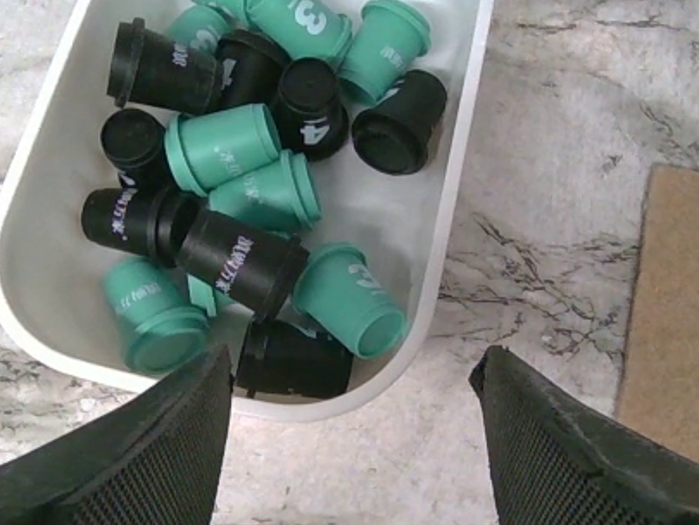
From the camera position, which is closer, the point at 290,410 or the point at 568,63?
the point at 290,410

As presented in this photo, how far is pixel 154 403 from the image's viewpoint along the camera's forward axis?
0.11m

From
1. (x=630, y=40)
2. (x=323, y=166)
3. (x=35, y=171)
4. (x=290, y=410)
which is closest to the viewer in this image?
(x=290, y=410)

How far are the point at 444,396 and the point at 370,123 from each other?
12.1 centimetres

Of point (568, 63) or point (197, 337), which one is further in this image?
point (568, 63)

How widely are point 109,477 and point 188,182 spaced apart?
0.22m

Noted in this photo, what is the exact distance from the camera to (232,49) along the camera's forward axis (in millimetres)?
308

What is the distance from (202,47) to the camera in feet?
1.02

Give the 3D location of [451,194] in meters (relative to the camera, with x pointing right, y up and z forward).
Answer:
(0.037, 0.025, 0.247)

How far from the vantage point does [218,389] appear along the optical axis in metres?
0.13

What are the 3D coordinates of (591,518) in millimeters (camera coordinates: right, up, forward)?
(28, -30, 77)

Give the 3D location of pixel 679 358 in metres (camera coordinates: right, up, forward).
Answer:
(0.141, -0.041, 0.284)

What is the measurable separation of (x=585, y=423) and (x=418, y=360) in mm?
197

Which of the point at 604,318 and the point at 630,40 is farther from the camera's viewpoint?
the point at 630,40

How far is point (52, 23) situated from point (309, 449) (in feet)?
0.83

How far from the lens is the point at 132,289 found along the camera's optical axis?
0.27m

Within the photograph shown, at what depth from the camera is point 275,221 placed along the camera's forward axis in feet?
0.94

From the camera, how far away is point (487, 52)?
13.50 inches

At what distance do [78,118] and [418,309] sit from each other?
0.16 m

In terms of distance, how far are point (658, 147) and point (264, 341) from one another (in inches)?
8.29

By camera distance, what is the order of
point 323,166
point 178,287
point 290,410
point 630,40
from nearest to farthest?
point 290,410 → point 178,287 → point 323,166 → point 630,40

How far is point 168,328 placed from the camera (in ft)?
0.86

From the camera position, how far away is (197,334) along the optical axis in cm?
27.1
